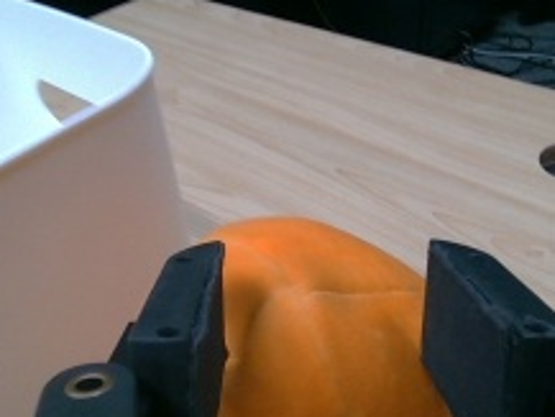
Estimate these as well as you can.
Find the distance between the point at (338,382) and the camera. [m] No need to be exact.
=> 0.09 meters or so.
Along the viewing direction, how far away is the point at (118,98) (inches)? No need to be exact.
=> Roughly 6 inches.
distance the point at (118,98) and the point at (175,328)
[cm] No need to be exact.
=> Estimated: 11 centimeters.
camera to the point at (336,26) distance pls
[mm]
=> 1789 millimeters.
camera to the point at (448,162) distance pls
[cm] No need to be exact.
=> 38 centimeters.
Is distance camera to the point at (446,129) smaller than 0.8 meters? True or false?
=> True.
